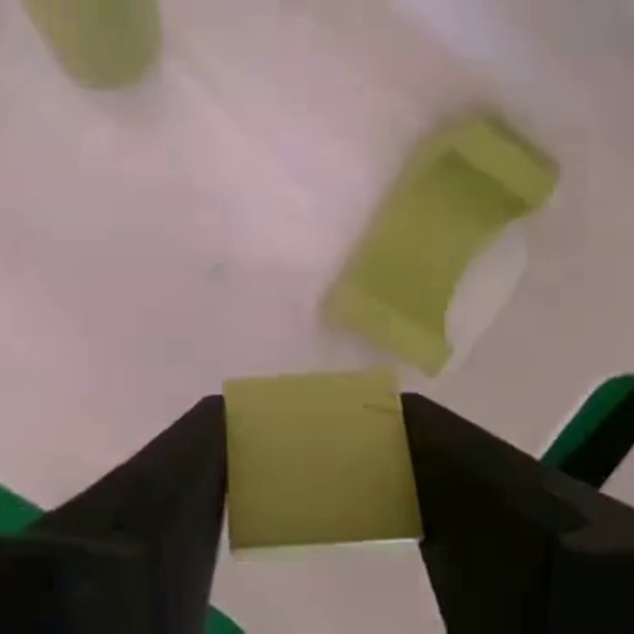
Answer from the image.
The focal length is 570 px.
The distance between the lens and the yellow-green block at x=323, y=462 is 3.7 in.
